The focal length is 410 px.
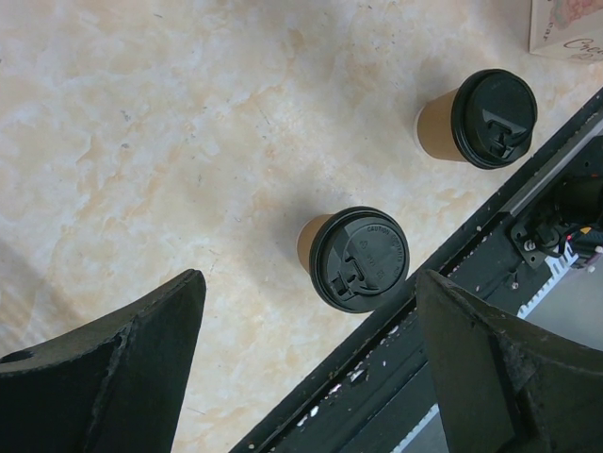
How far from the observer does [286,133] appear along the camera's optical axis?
0.402 m

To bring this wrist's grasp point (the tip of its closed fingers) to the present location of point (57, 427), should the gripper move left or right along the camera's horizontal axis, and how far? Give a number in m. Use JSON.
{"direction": "left", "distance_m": 0.041}

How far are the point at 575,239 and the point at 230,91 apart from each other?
0.477m

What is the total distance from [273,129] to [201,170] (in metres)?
0.080

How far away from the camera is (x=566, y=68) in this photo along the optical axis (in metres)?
0.506

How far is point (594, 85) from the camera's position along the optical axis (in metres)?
0.525

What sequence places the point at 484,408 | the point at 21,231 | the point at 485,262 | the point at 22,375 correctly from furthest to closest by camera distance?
1. the point at 485,262
2. the point at 21,231
3. the point at 484,408
4. the point at 22,375

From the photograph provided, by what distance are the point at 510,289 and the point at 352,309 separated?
0.279 m

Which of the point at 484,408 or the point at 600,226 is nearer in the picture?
the point at 484,408

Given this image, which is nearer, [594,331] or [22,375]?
[22,375]

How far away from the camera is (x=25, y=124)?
33.2cm

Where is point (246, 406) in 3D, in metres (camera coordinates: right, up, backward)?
(-0.057, -0.185, -0.420)

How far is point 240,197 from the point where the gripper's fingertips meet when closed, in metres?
0.257

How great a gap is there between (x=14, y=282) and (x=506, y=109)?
451mm

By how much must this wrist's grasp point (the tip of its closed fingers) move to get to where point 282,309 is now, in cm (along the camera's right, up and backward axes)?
(-2.3, -6.6, -27.1)

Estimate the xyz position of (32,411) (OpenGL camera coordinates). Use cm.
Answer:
(-3.8, -2.6, -5.8)

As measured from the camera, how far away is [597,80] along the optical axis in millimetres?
525

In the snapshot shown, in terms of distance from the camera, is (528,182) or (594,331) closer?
(528,182)

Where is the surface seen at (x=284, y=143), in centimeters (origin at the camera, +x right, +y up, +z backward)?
(-1.7, 8.1, -40.2)

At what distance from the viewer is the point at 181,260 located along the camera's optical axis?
15.08 inches

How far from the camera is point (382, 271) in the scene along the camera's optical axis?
339 millimetres

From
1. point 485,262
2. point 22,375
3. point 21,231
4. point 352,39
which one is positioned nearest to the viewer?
point 22,375

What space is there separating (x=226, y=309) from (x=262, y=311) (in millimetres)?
37

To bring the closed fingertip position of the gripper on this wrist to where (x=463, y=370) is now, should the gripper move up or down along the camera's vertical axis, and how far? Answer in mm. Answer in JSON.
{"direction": "down", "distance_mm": 17}

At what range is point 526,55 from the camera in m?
0.484

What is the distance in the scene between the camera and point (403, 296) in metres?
0.474

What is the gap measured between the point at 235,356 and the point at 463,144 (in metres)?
0.297
